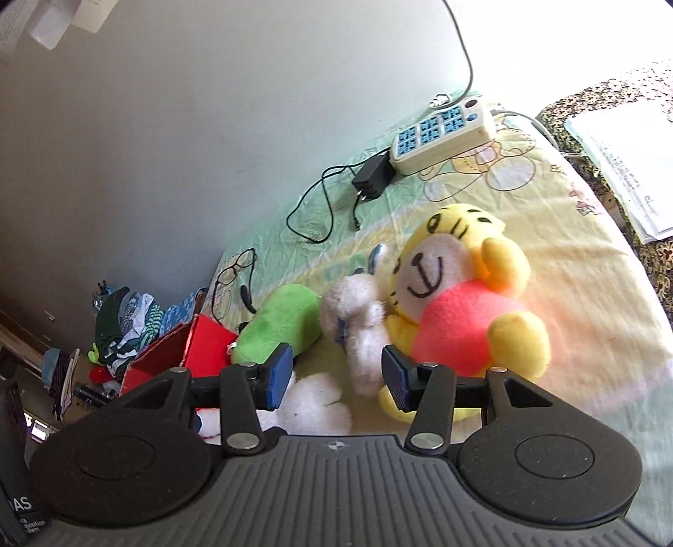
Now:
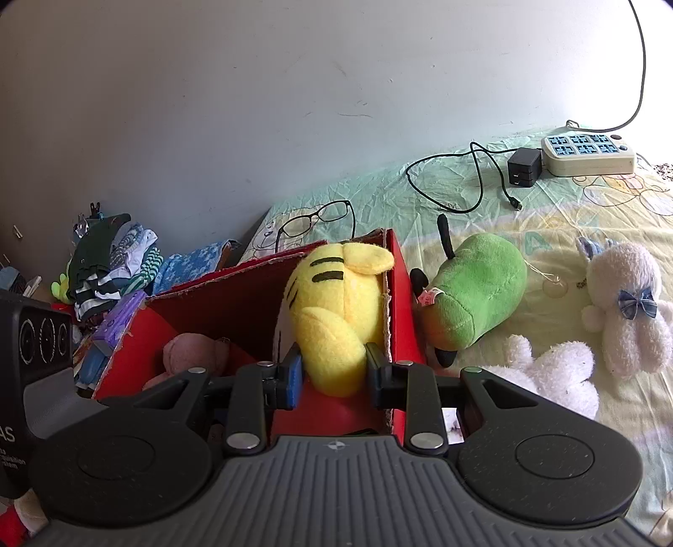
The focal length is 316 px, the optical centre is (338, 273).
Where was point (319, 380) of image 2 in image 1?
hidden
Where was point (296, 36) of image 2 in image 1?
[177, 126]
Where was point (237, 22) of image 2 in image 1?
[134, 131]
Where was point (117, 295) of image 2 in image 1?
[133, 352]
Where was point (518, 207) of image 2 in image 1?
[358, 227]
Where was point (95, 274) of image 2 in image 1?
[113, 342]
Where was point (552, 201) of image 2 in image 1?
[390, 210]
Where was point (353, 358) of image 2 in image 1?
hidden
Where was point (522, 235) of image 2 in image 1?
[349, 260]
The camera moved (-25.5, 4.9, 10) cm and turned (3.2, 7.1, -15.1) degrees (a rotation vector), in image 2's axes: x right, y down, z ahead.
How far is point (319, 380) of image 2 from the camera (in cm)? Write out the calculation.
In image 1: hidden, so can't triangulate
Estimated depth ≈ 12.3 cm
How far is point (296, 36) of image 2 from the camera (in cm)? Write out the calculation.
In image 1: (177, 126)
Lens distortion: too large to triangulate
Estimated depth ≈ 45.0 cm
